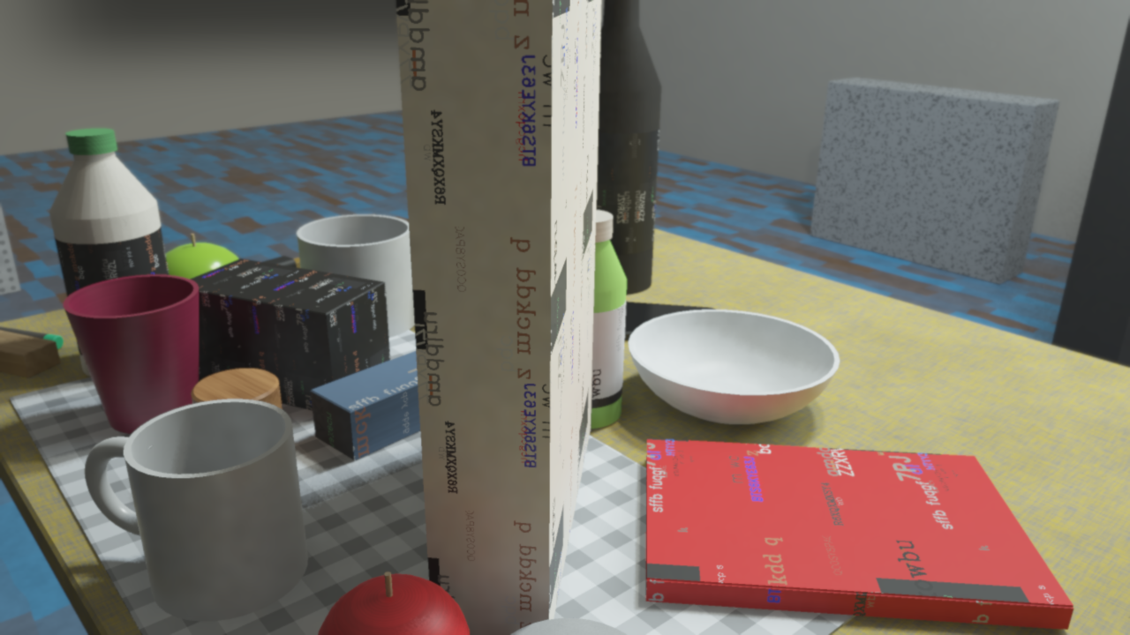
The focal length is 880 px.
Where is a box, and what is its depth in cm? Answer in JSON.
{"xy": [290, 324], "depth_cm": 58.2}
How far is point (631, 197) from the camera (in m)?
0.79
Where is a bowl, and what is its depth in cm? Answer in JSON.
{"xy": [733, 364], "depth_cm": 66.3}
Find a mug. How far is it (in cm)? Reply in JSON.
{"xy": [214, 517], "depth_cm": 39.1}
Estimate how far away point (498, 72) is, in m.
0.31
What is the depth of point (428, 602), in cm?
34.5
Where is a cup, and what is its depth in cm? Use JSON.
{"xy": [139, 347], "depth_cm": 54.1}
